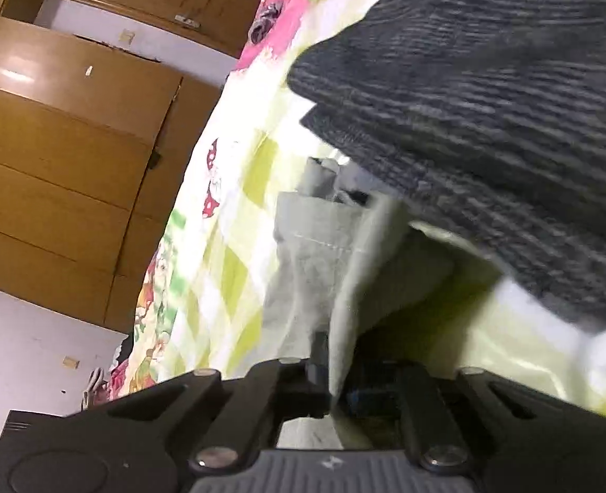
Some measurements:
Measured from the camera, the spot at pixel (264, 407) is 7 cm away.
The distance from the spot at pixel (247, 4) to the spot at pixel (71, 385) is 258 cm.
From the spot at pixel (302, 398) to the spot at pixel (93, 302) it is 258 cm.
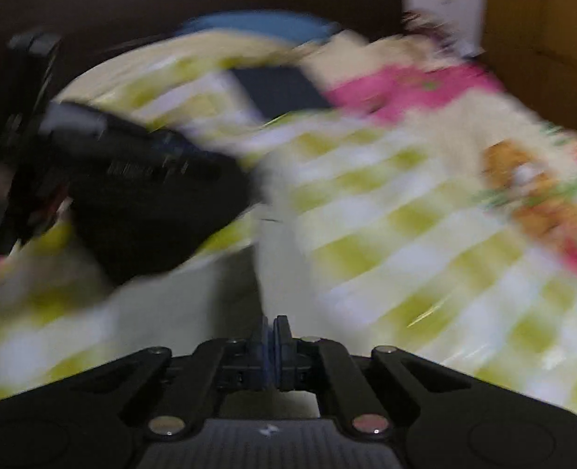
Measured from the camera, the spot at pixel (427, 306) is 33 cm away.
The distance from the spot at pixel (174, 59) to the spot at pixel (391, 268) is 54 cm.
From the spot at pixel (340, 122) to the spot at pixel (337, 212) it is 28 cm.
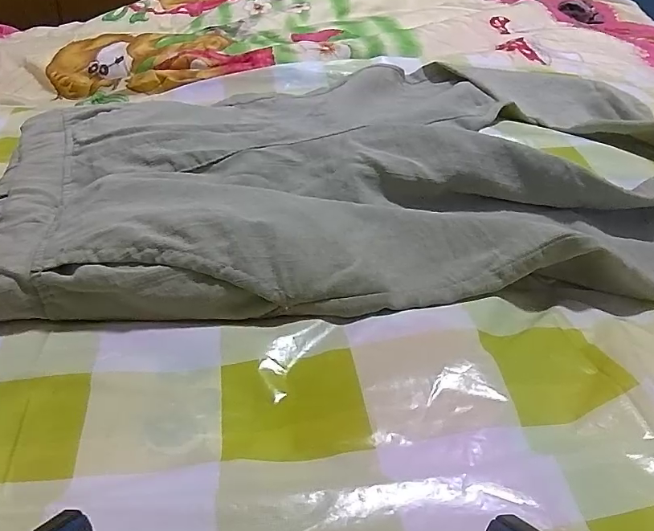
Measured from the camera, the spot at pixel (132, 345) is 25 cm away.
The distance from the spot at pixel (494, 295) to the spot at pixel (132, 345) is 17 cm.
From the spot at pixel (623, 52) to the spot at pixel (529, 104) it is 37 cm.
